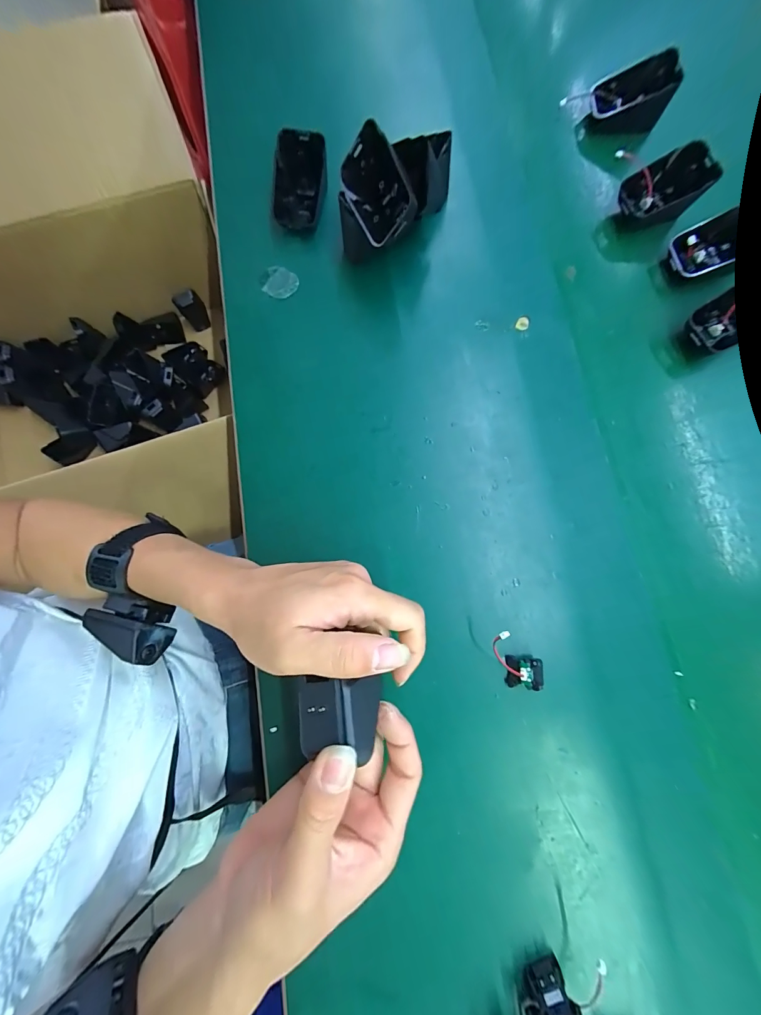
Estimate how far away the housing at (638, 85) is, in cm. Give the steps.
Edges: (583, 124), (683, 73)
Physical span ≈ 10.7 cm
Apparent span = sqrt((683 - 583)^2 + (124 - 73)^2) = 112 px
Focal length ≈ 350 px
Distance = focal length * physical span / apparent span = 350 * 10.7 / 112 = 33.4 cm
